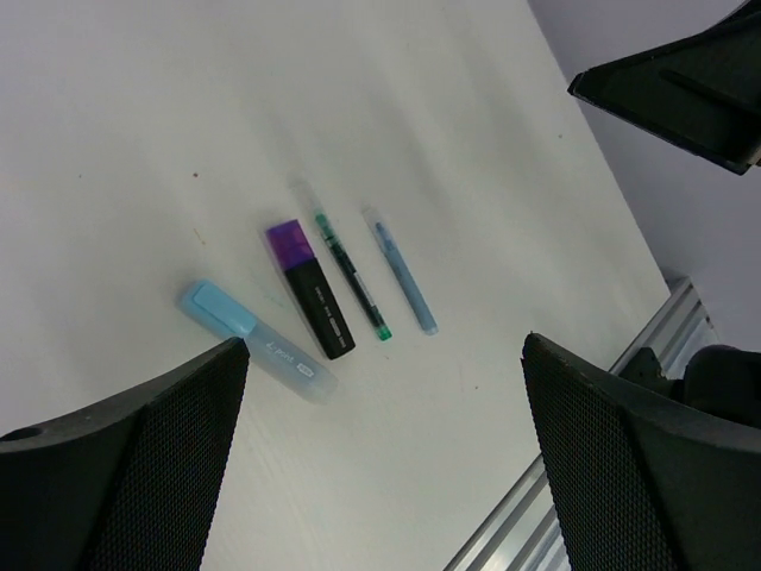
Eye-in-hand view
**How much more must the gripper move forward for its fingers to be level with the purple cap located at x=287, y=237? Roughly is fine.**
about 16 centimetres

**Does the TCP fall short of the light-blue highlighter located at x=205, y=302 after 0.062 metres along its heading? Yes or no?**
yes

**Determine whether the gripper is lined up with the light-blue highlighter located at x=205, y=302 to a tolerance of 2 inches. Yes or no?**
no

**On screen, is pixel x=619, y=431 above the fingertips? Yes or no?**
no

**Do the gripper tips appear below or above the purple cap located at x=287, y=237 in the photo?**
below

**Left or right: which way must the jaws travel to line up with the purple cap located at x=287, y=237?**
left

